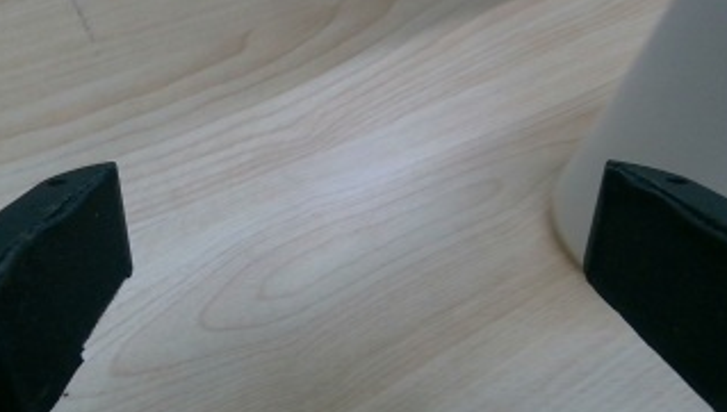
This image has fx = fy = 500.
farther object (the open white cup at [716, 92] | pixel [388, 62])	pixel [388, 62]
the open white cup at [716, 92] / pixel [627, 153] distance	32 mm
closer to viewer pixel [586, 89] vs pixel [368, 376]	pixel [368, 376]
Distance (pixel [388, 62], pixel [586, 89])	96 mm
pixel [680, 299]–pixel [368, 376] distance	105 mm
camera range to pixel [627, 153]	151 mm
